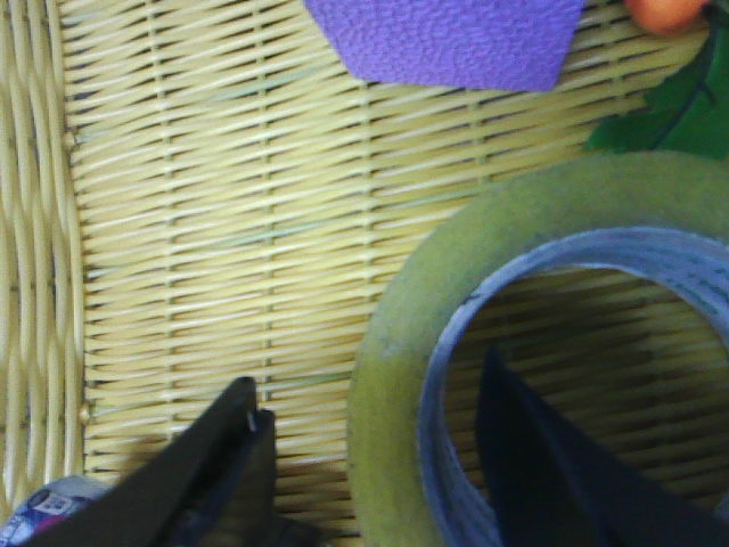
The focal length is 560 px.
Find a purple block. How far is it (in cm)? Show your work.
Location: (444, 39)
Edge pixels: (333, 45), (568, 45)
Apparent size = 568 - 333 = 235 px
True size ≈ 5.8 cm
Depth = focal length × true size / apparent size = 560 × 5.8 / 235 = 13.8 cm
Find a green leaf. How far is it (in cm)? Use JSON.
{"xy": [672, 103], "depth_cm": 14.6}
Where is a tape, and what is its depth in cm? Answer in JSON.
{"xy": [410, 343], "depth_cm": 11.4}
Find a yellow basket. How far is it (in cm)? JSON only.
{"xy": [206, 228], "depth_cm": 18.5}
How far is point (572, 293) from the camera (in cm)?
15.8
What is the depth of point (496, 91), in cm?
16.6
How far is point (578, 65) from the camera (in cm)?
15.9
